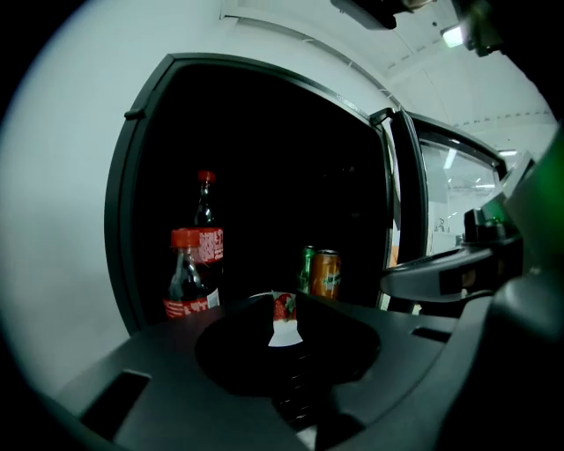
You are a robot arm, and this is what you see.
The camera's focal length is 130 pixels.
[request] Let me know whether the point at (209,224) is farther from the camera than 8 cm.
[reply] Yes
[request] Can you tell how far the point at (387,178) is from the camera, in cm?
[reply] About 19.2 cm
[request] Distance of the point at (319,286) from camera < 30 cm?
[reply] Yes
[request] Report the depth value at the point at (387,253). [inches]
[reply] About 7.8 in
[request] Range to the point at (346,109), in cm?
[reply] About 14.8 cm
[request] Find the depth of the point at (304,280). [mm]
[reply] About 286 mm
